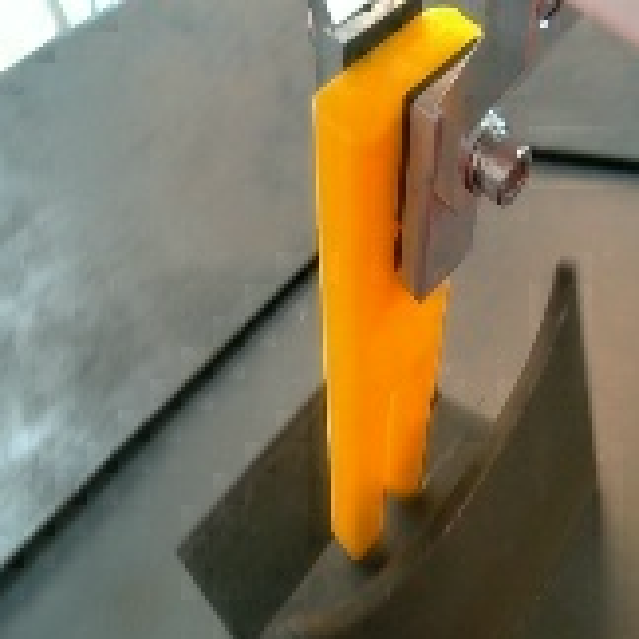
### please estimate depth for the spot at (506, 368)
(Unit: mm) Use a full sentence.
The distance from the camera to the spot at (506, 368) is 286 mm.

### Compute the depth of the spot at (21, 250) in camera coordinates. (Unit: mm) Use a full sentence.
From the viewpoint of this photo, the spot at (21, 250) is 372 mm away.

### Let me know whether the spot at (325, 404) is farther from the camera than 200 mm.
yes

### Work out how far the spot at (21, 250) is from the spot at (132, 230). (Unit: mm) Use a full sentence.
The Euclidean distance from the spot at (21, 250) to the spot at (132, 230) measures 62 mm.

### What distance separates the spot at (65, 230) from the camera (mm)? Use a full sentence.
Looking through the camera, the spot at (65, 230) is about 381 mm away.

